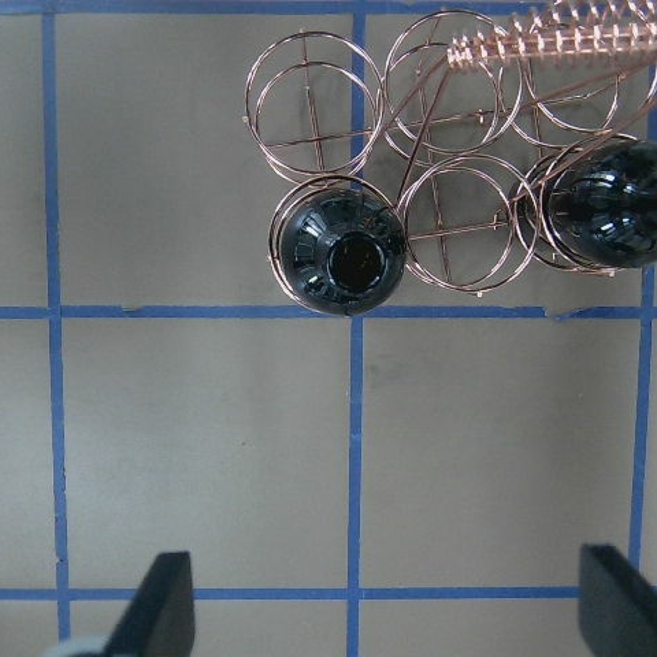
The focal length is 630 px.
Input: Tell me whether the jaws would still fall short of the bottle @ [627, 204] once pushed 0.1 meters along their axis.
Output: yes
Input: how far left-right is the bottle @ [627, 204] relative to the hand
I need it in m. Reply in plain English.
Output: Laterally, the bottle @ [627, 204] lies away from the gripper tips by 0.142 meters right.
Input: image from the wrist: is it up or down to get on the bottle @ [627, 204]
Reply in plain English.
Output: For the fingers to point right at the bottle @ [627, 204], the wrist-cam view says move up.
